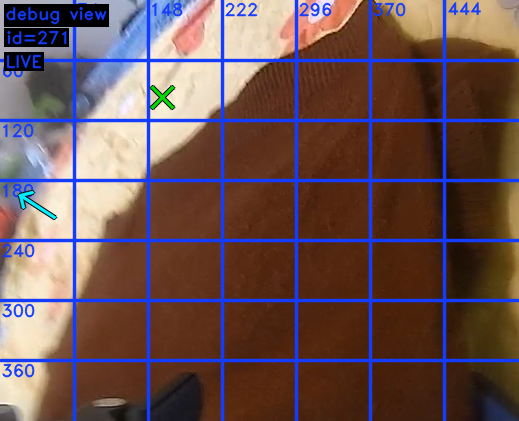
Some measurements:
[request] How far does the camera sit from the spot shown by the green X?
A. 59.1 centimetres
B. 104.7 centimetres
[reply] A
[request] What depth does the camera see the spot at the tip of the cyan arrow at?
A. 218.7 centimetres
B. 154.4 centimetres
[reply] B
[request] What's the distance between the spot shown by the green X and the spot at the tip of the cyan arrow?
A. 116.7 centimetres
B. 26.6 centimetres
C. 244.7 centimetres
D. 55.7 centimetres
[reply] A
